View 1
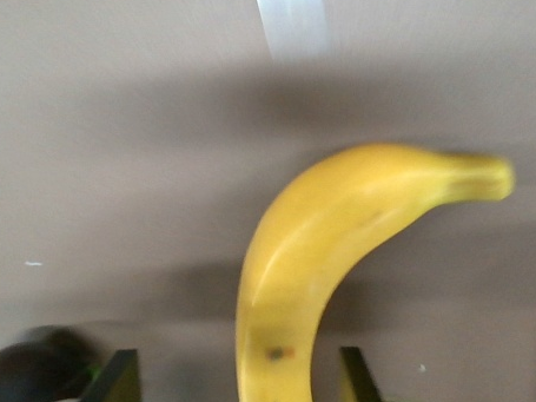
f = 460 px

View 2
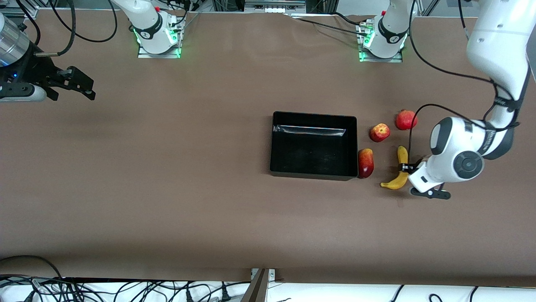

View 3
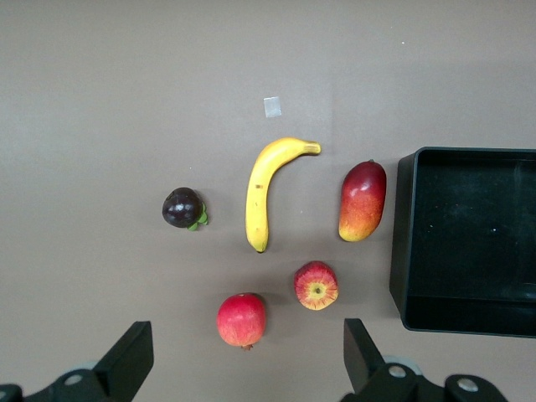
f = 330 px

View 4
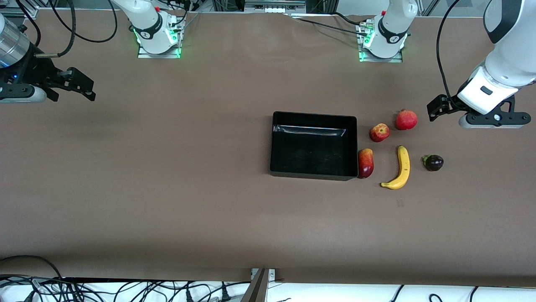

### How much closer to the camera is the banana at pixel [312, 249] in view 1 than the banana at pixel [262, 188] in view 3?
31.3 cm

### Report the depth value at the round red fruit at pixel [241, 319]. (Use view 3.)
About 47.9 cm

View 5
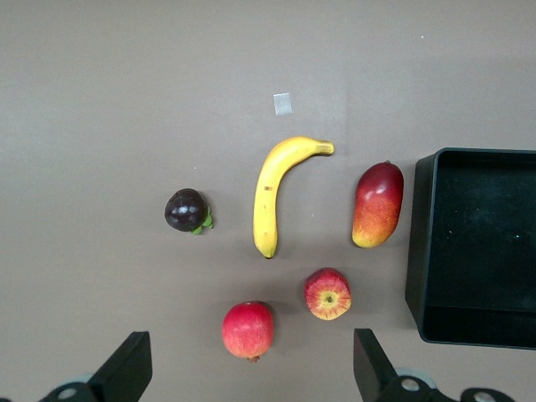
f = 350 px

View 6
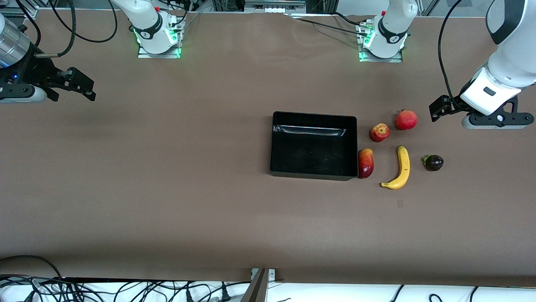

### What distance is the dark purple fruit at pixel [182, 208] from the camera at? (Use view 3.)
About 47.7 cm

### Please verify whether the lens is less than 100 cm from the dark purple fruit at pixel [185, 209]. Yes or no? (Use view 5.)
Yes

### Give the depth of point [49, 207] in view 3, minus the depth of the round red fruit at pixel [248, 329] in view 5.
7.6 cm

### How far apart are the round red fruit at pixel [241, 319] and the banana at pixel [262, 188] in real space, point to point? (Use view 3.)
About 19.6 cm

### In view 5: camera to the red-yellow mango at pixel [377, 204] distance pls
About 44.8 cm

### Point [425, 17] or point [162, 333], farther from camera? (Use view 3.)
Point [162, 333]

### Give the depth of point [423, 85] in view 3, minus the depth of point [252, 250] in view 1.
29.5 cm

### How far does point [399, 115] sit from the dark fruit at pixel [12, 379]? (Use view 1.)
About 19.8 cm

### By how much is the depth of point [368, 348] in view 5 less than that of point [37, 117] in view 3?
40.7 cm

